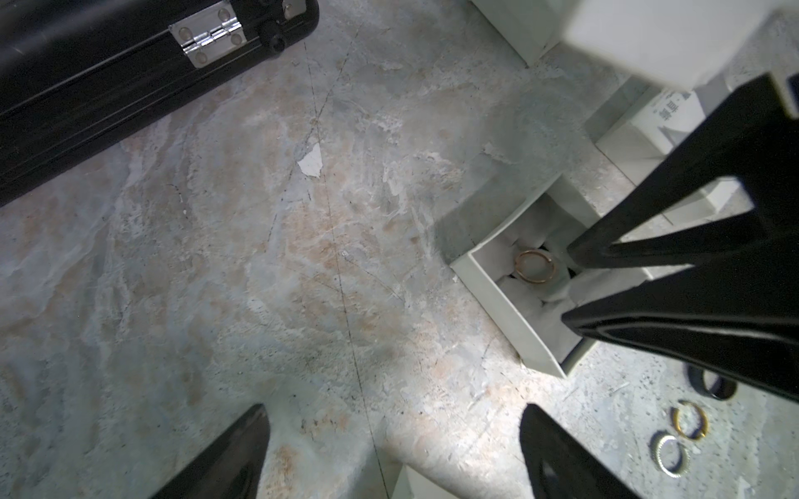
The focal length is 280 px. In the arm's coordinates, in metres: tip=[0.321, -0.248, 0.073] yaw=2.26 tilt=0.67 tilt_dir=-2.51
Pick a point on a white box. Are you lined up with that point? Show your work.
White box: at (556, 215)
Where the gripper would land, going straight down: (389, 373)
Error right in the picture ≈ 0.096 m
Error up in the picture ≈ 0.083 m
Picture right, in the arm's axes = (cos(yaw), sin(yaw)) = (cos(2.26), sin(2.26)) = (-0.636, 0.772)
Picture up, in the arm's axes = (-sin(yaw), cos(yaw)) = (-0.772, -0.636)
Move = error right × picture right + error up × picture up = 0.096 × (-0.636, 0.772) + 0.083 × (-0.772, -0.636) = (-0.125, 0.021) m
New position = tip + move = (0.321, -0.248) + (-0.125, 0.021) = (0.196, -0.227) m
Length of the move = √((-0.125)² + 0.021²) = 0.127 m
Lined up (within 0.02 m)? 0.127 ≥ 0.02, so no
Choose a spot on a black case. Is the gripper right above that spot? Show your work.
Black case: at (98, 71)
Where the gripper would land, going straight down: (389, 373)
Error right in the picture ≈ -0.140 m
Error up in the picture ≈ 0.138 m
Picture right, in the arm's axes = (cos(yaw), sin(yaw)) = (cos(2.26), sin(2.26)) = (-0.636, 0.772)
Picture up, in the arm's axes = (-sin(yaw), cos(yaw)) = (-0.772, -0.636)
Move = error right × picture right + error up × picture up = -0.140 × (-0.636, 0.772) + 0.138 × (-0.772, -0.636) = (-0.017, -0.196) m
New position = tip + move = (0.321, -0.248) + (-0.017, -0.196) = (0.304, -0.444) m
Length of the move = √((-0.017)² + (-0.196)²) = 0.197 m
Lined up (within 0.02 m)? 0.197 ≥ 0.02, so no
